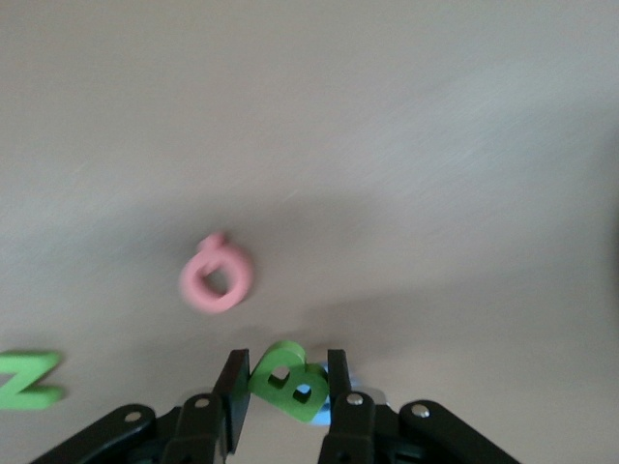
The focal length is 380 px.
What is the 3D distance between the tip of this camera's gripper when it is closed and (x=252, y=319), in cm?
4.1

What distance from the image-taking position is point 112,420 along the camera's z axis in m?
0.11

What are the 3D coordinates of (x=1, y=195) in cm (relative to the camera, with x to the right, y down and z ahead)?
(-16.3, -2.0, 19.5)

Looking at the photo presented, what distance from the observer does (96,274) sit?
19.8cm

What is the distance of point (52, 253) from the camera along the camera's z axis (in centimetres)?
19.7

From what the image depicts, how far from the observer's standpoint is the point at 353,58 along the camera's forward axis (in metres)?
0.18

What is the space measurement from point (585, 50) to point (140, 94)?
8.58 inches

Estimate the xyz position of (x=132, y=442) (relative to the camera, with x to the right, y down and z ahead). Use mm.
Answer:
(-49, 57, 101)

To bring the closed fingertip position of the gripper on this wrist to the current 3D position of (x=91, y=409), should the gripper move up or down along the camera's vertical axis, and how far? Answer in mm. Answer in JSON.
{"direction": "down", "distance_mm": 38}

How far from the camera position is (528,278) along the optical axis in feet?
0.62

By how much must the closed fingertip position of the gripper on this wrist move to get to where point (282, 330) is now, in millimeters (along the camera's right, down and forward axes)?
(-4, -9, 33)

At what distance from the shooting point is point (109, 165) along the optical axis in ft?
0.63

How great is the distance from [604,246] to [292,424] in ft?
0.61

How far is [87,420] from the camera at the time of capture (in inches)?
8.13

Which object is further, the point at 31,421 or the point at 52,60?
the point at 31,421

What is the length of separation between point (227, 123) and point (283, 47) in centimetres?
4.6

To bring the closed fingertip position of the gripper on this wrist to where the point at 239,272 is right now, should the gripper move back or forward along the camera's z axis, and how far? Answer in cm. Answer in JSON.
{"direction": "forward", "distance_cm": 2.4}

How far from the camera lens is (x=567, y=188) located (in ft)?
0.60

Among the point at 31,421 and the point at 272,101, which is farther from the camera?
the point at 31,421

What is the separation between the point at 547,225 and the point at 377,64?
11.7cm

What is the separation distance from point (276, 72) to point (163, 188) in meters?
0.08

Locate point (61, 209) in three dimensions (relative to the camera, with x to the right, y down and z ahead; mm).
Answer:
(-132, -13, 195)

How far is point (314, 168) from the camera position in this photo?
0.19 m

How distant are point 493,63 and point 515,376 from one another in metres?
0.16
